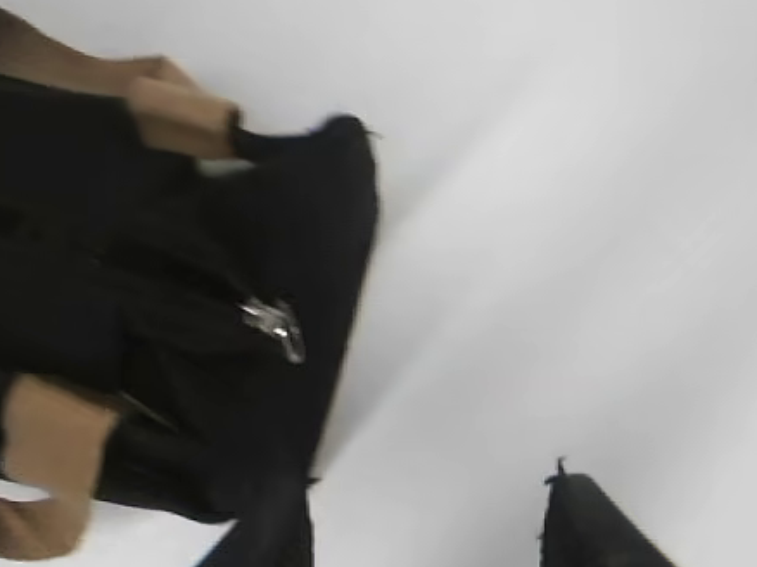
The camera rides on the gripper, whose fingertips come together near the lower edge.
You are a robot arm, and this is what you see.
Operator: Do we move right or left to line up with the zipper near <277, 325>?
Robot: left
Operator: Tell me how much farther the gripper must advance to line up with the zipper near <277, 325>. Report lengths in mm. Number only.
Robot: 212
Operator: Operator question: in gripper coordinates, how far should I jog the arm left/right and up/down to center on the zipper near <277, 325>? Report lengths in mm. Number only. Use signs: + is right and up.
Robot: -57, -49
